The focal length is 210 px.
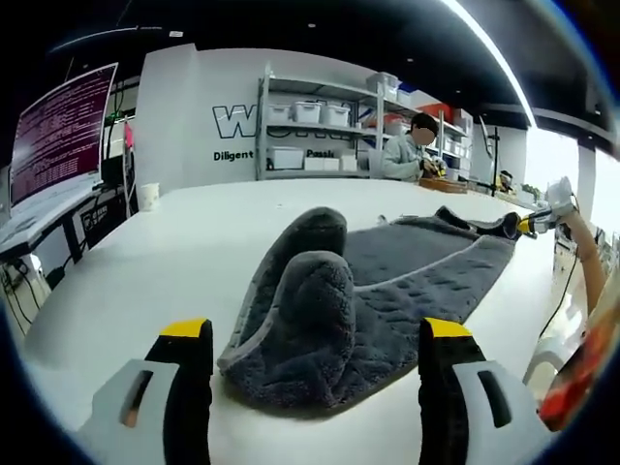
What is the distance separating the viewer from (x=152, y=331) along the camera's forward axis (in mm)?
128

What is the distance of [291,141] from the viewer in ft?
8.701

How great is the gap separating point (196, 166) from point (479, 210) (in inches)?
111.39

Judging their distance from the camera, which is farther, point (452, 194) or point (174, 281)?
point (452, 194)

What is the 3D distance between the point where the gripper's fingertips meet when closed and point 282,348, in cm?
3.5

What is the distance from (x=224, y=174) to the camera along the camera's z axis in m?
2.456

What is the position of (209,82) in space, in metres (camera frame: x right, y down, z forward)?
(-1.371, -1.967, 1.908)

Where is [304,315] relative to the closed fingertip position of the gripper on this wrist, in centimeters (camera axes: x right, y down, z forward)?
(-0.4, 0.7, 1.0)

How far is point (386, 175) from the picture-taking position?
4.727 feet

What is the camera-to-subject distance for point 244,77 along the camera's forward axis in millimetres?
2079

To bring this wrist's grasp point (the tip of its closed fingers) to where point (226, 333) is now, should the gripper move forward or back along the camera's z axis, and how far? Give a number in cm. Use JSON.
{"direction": "forward", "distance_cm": 2.4}

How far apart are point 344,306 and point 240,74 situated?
3070 millimetres

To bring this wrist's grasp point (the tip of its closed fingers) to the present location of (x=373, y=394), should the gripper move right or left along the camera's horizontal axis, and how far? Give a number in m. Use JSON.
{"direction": "right", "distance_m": 0.042}

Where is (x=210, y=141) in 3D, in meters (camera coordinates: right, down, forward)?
(-1.331, -1.164, 2.228)

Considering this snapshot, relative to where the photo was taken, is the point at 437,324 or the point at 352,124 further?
the point at 352,124

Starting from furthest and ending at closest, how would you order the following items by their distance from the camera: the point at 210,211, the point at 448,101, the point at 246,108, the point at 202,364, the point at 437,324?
the point at 448,101
the point at 246,108
the point at 210,211
the point at 437,324
the point at 202,364

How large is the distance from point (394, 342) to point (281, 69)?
10.508 ft

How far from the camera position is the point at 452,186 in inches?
42.59

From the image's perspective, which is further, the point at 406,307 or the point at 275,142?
the point at 275,142

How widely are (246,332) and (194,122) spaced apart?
9.245ft

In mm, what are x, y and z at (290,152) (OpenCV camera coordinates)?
(-282, -953, 2327)

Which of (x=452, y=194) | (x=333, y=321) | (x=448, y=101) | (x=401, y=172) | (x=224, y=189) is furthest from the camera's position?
(x=448, y=101)

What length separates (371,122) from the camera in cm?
272.7

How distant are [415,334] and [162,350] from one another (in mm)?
177

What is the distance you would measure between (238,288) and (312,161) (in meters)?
2.401

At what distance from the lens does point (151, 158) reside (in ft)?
6.044

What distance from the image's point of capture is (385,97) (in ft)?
7.672
